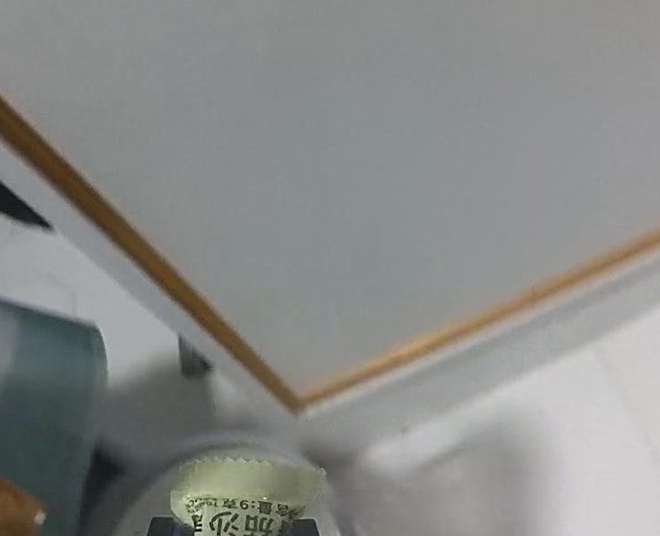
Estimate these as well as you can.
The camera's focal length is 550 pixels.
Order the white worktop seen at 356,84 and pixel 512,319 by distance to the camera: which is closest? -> The white worktop seen at 356,84
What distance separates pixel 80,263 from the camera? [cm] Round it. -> 91 centimeters
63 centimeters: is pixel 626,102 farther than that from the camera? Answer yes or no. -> No
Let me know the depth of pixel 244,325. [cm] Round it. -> 33 centimeters
